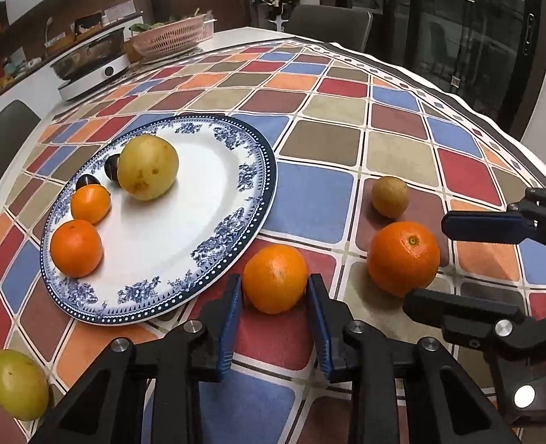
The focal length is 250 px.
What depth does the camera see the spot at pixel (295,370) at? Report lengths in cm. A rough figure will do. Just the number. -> 10
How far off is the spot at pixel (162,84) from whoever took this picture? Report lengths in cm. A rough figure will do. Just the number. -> 37
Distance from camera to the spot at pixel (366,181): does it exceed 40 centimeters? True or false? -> false
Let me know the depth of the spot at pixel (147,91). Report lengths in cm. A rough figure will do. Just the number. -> 36
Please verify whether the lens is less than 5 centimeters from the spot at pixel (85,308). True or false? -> false
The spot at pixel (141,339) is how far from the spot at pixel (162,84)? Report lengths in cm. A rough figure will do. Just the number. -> 43
